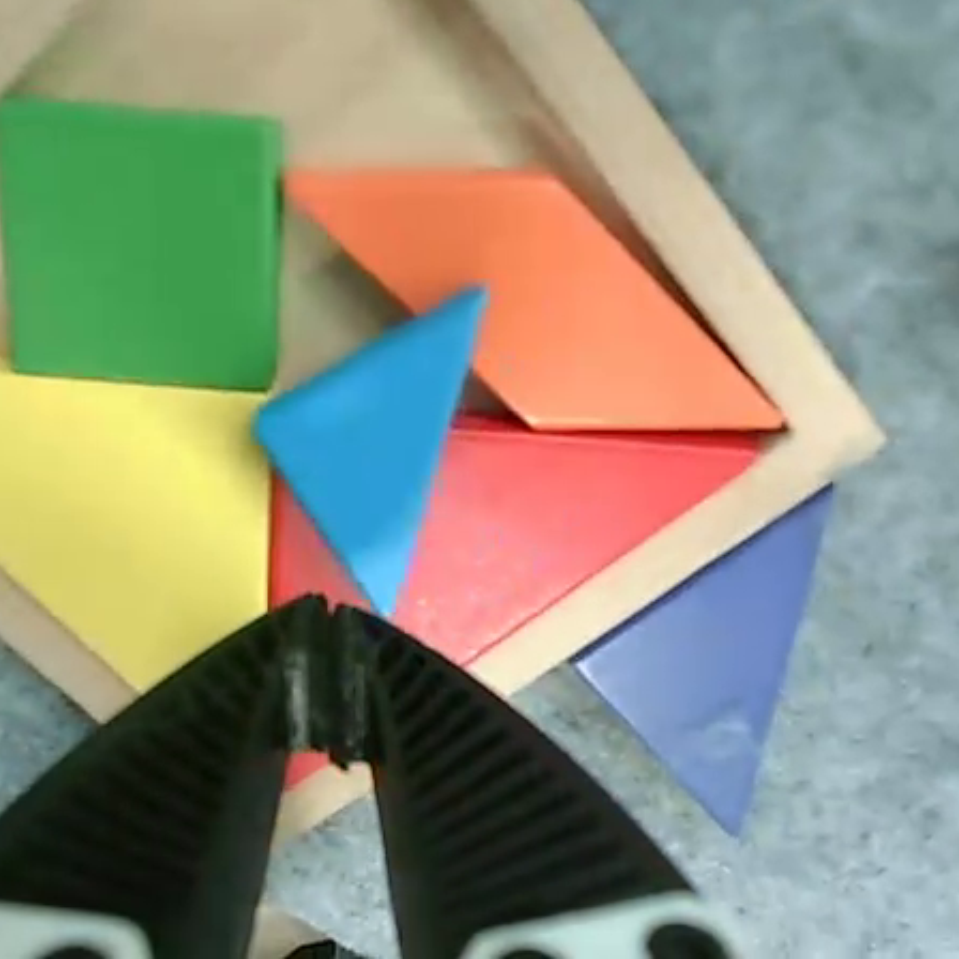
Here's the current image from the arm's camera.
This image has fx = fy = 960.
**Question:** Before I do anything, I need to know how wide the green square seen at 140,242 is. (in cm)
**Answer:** 3.6 centimetres

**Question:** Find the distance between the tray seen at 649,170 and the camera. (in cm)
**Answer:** 12.2 centimetres

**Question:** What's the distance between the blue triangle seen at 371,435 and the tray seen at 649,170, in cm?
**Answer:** 4.9 centimetres

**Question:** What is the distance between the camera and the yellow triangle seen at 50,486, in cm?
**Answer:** 13.7 centimetres

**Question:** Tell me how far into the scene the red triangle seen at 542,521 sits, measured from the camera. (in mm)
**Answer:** 138 millimetres

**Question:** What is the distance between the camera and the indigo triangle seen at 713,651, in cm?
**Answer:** 14.8 centimetres

